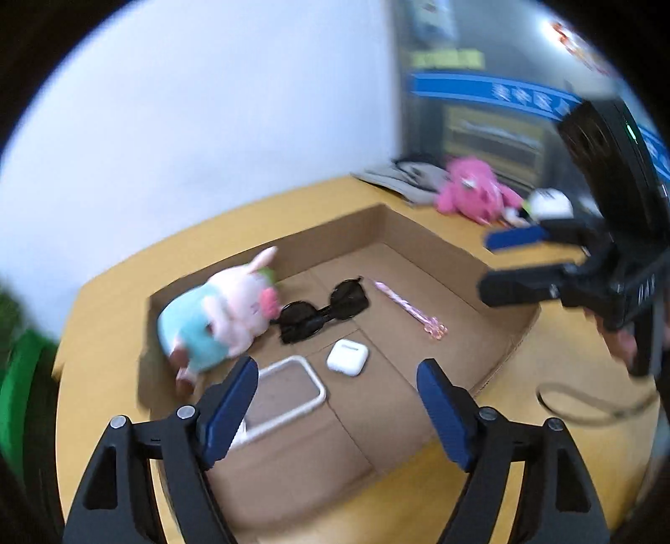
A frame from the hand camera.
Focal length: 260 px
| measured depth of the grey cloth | 695 millimeters. |
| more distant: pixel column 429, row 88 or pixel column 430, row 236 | Pixel column 429, row 88. |
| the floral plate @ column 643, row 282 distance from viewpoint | Not in view. |
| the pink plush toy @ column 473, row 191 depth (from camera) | 485 millimeters. |
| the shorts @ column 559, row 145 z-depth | Not in view. |
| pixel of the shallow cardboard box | column 452, row 251 |
